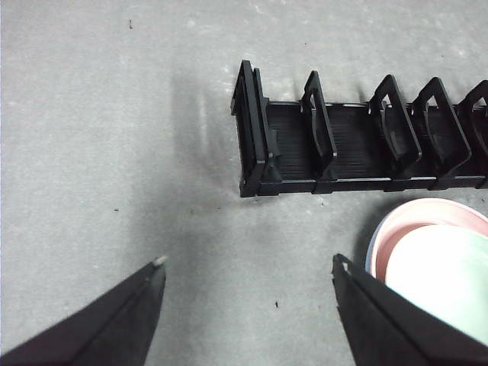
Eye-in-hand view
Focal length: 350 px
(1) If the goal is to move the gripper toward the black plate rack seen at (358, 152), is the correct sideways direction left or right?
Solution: right
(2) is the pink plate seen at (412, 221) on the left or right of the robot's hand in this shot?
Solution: right
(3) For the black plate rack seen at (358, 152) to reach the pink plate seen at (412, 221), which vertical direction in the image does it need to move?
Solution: down
